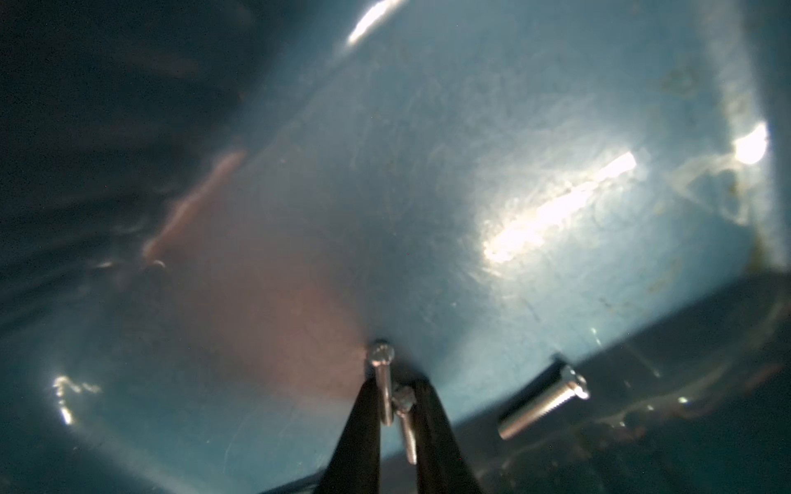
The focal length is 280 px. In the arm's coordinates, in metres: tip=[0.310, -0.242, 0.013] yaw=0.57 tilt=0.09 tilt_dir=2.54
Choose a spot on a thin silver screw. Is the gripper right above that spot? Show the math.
Thin silver screw: at (380, 352)
Spot straight below the gripper: (396, 399)
Gap right in the image ≈ -0.004 m
Gap up in the image ≈ 0.019 m
Image right, in the arm's axes = (cos(yaw), sin(yaw)) = (cos(0.57), sin(0.57)) = (0.842, 0.540)
Image up, in the arm's axes = (-sin(yaw), cos(yaw)) = (-0.540, 0.842)
Move = gap right * image right + gap up * image up = -0.004 * (0.842, 0.540) + 0.019 * (-0.540, 0.842) = (-0.014, 0.014) m
Target = tip + move = (0.310, -0.242) + (-0.014, 0.014) = (0.296, -0.228) m
Distance to move = sqrt((-0.014)^2 + 0.014^2) = 0.01980 m
Lined up (within 0.02 m)? 0.01980 < 0.02, so yes
